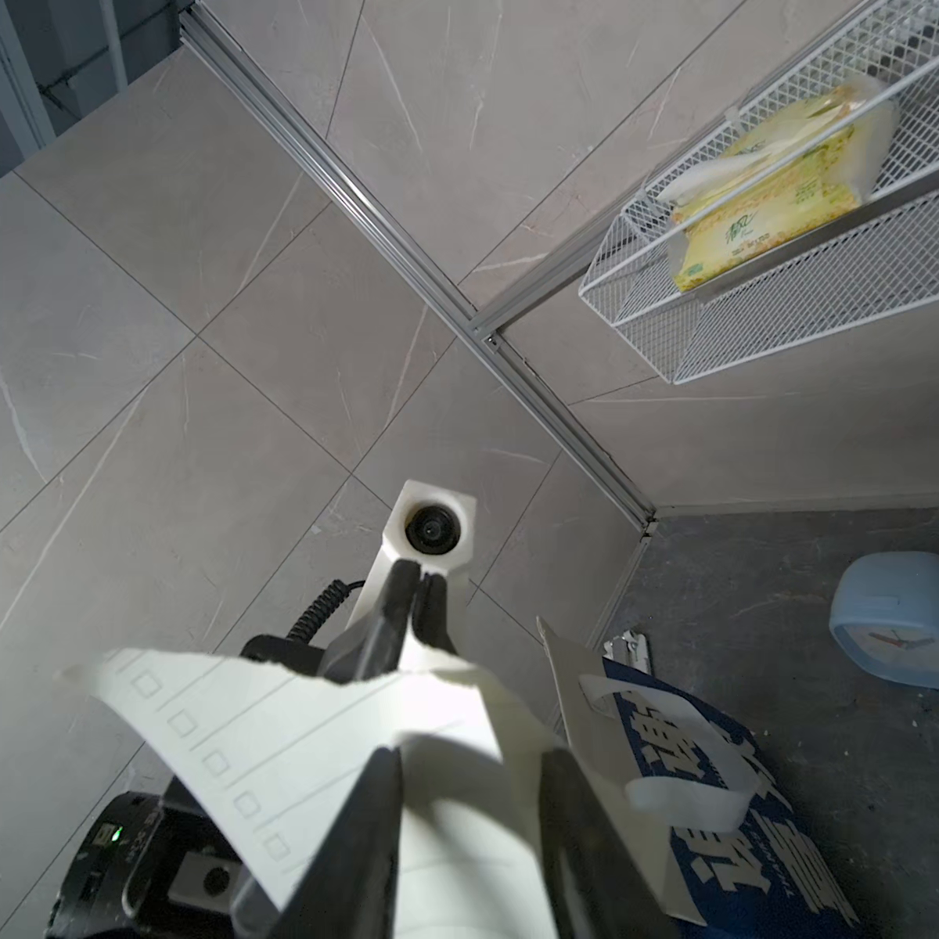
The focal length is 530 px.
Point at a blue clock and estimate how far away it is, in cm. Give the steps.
Pixel: (907, 623)
Edge pixels: (904, 684), (919, 551)
Size in the image = sqrt((919 - 904)^2 + (684 - 551)^2) = 134 px
Actual size ≈ 10.8 cm
Distance from the camera = focal length * actual size / size in the image = 530 * 10.8 / 134 = 42.7 cm
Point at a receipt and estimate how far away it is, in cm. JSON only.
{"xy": [273, 732], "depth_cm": 9.0}
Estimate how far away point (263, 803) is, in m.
0.09
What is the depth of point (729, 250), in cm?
34.8
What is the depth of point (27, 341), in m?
0.59
